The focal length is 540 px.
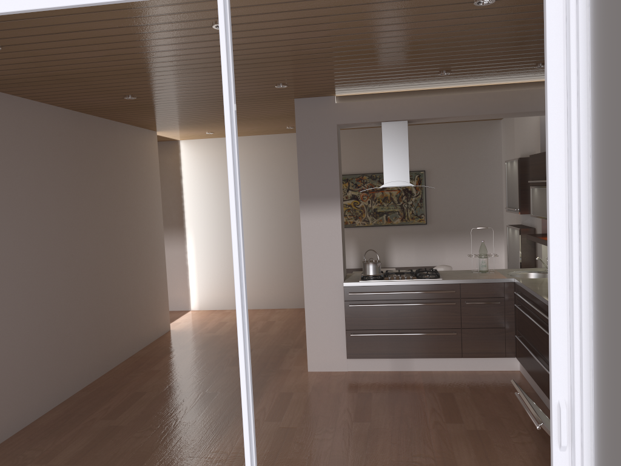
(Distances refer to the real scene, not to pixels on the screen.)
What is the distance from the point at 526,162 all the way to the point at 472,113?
1080 mm

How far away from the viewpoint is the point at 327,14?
2.77 meters

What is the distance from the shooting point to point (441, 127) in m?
7.87

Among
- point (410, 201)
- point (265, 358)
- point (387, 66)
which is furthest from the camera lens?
point (410, 201)

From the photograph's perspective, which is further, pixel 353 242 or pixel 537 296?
pixel 353 242

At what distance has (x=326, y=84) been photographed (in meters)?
4.59

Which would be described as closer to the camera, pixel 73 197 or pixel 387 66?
pixel 387 66

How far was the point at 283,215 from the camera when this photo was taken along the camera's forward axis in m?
8.29

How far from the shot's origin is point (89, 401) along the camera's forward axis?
4.87 meters

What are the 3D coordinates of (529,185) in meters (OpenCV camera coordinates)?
(2.31, -0.50, 5.67)

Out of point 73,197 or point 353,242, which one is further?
point 353,242

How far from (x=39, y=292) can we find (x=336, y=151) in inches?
116

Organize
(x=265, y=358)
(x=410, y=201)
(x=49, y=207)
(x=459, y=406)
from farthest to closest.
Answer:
(x=410, y=201) → (x=265, y=358) → (x=49, y=207) → (x=459, y=406)

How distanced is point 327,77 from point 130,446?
319 centimetres

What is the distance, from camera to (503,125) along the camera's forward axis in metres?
7.64

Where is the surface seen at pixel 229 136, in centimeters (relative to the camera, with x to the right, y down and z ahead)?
(-28, -33, 183)

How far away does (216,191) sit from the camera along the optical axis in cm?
840

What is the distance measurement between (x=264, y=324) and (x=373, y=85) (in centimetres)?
392

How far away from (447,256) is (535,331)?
3.71 metres

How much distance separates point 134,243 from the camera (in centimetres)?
645

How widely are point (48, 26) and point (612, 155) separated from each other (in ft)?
8.67

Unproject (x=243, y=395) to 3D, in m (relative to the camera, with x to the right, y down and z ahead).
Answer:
(-0.24, 0.57, 1.90)

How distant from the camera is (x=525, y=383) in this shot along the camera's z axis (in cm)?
479
